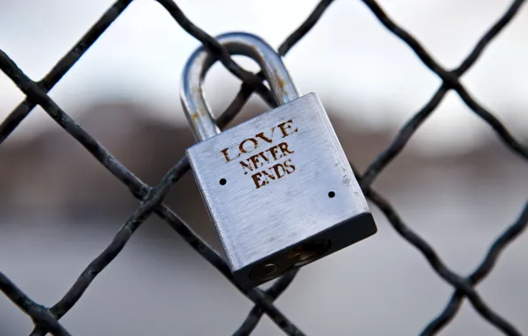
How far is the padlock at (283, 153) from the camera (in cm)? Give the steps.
Edges: (218, 35), (317, 260)
Actual size ~ 6.3 cm
Size in pixels = sqrt((317 - 218)**2 + (260 - 35)**2) = 246 px
Focal length ~ 910 px
Distance = focal length * actual size / size in pixels = 910 * 6.3 / 246 = 23.3 cm
